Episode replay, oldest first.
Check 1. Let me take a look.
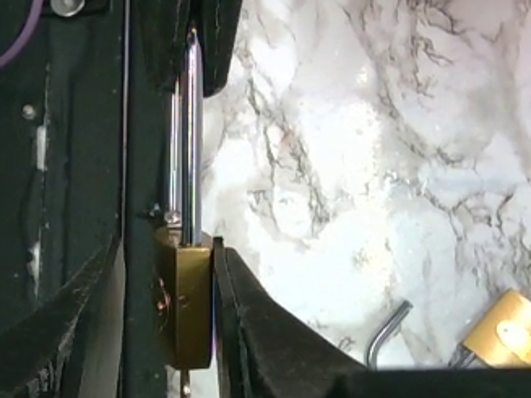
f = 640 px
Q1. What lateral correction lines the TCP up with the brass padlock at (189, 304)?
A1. right: 5 mm

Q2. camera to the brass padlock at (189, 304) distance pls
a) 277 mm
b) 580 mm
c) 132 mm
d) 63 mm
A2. c) 132 mm

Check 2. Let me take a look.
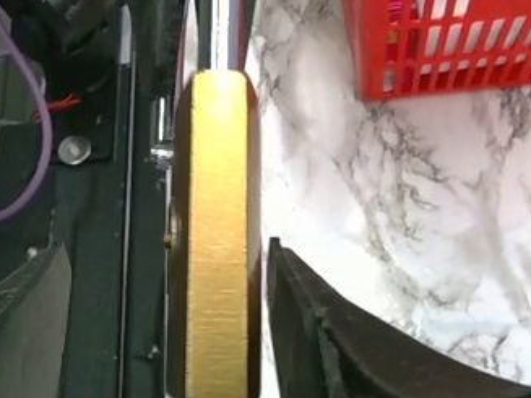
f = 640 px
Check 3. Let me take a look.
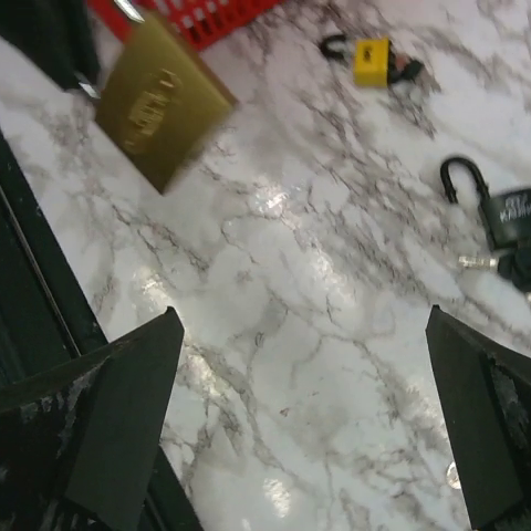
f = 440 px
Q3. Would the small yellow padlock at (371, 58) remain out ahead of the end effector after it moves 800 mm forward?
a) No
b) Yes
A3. a) No

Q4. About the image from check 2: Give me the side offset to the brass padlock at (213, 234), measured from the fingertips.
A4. right: 9 mm

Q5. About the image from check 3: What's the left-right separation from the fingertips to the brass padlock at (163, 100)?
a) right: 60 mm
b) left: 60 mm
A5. b) left: 60 mm

